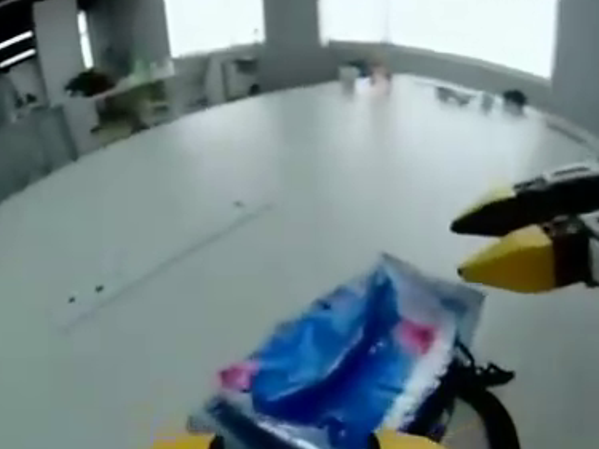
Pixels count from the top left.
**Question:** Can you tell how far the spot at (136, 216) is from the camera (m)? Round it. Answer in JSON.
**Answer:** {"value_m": 0.42}

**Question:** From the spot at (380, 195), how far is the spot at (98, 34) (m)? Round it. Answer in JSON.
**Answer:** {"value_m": 5.81}

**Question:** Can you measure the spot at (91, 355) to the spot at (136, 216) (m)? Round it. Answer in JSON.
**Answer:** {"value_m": 0.23}

